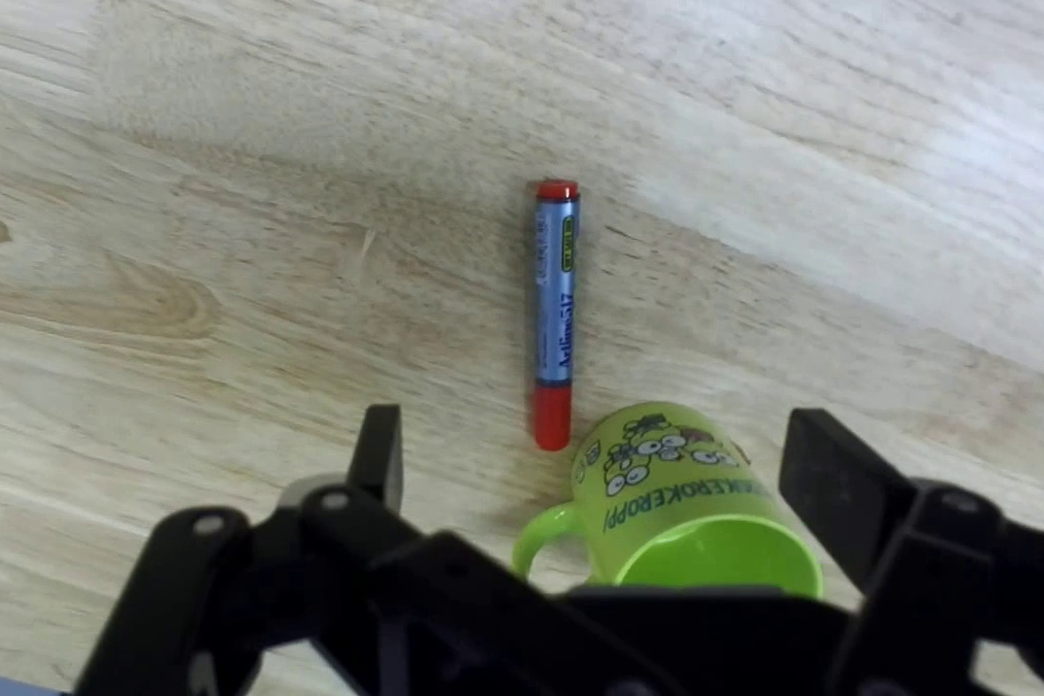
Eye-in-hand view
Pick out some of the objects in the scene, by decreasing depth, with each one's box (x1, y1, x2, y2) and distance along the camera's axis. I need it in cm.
1. blue and red marker: [534, 180, 579, 450], 30.0 cm
2. green cup: [512, 403, 823, 598], 28.7 cm

